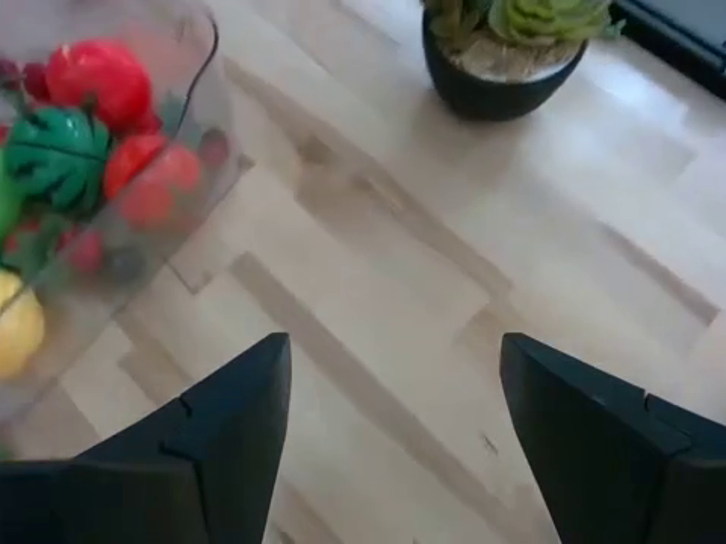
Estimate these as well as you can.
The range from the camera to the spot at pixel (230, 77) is 36.0 cm.
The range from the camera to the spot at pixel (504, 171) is 33.0 cm.
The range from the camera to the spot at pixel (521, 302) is 29.7 cm.
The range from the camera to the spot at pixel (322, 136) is 34.1 cm.
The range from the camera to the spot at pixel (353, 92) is 35.4 cm.
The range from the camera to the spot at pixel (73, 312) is 29.5 cm.
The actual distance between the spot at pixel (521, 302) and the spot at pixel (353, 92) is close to 18.9 cm.
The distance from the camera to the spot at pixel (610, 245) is 31.0 cm.
